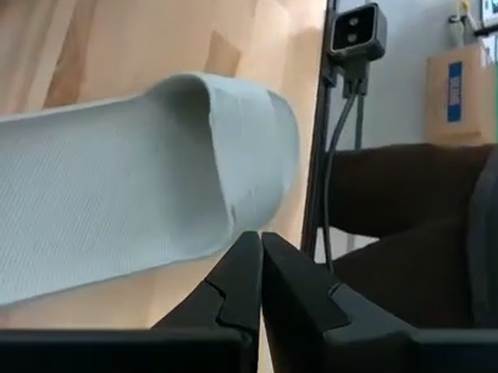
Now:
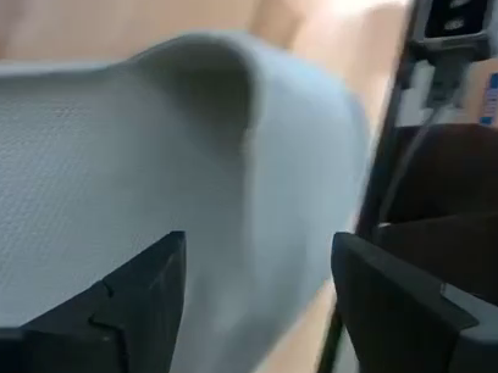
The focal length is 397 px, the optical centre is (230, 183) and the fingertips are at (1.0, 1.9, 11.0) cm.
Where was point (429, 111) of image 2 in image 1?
[348, 101]
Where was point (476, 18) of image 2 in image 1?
[367, 31]
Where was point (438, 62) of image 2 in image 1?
[346, 66]
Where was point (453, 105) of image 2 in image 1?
[360, 94]
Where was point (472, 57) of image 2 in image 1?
[368, 59]
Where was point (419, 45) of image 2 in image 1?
[331, 55]
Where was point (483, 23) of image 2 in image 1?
[372, 34]
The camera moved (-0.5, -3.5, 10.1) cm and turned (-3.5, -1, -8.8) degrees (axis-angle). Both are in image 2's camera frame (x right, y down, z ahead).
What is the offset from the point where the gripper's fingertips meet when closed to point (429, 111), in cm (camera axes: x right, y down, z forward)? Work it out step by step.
In image 1: (348, 101)
Lens distortion: small
With the camera's turn undone = (348, 101) rotated by (3.5, 1, 8.8) degrees = (370, 95)
Parallax in x = 370 - 429 = -59 px
Pixels from centre = 370 - 230 = 140 px
Depth = (focal length * move right - pixels from centre * move ahead) / parallax = (397 * (-0.5) - 140 * 10.1) / (-59) = (-198.5 - 1414) / (-59) = -1612.5 / (-59) = 27.3 cm
Right of the camera = (x - centre x) * depth / focal length = (429 - 230) * 27.3 / 397 = 13.7 cm
Down from the camera = (y - centre y) * depth / focal length = (111 - 183) * 27.3 / 397 = -5.0 cm
From the fingertips = (right, down, depth) - fingertips = (13.7, -5.0, 27.3) - (1.0, 1.9, 11.0) = (12.7, -6.9, 16.3) cm
Between the fingers? no
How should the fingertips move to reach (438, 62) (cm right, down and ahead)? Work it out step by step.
In image 1: (346, 66)
Lens distortion: small
With the camera's turn undone = (346, 66) rotated by (3.5, 1, 8.8) degrees = (375, 59)
Parallax in x = 375 - 438 = -63 px
Pixels from centre = 375 - 230 = 145 px
Depth = (focal length * move right - pixels from centre * move ahead) / parallax = (397 * (-0.5) - 145 * 10.1) / (-63) = (-198.5 - 1464.5) / (-63) = -1663 / (-63) = 26.4 cm
Right of the camera = (x - centre x) * depth / focal length = (438 - 230) * 26.4 / 397 = 13.8 cm
Down from the camera = (y - centre y) * depth / focal length = (62 - 183) * 26.4 / 397 = -8.0 cm
From the fingertips = (right, down, depth) - fingertips = (13.8, -8.0, 26.4) - (1.0, 1.9, 11.0) = (12.8, -9.9, 15.4) cm
Between the fingers? no
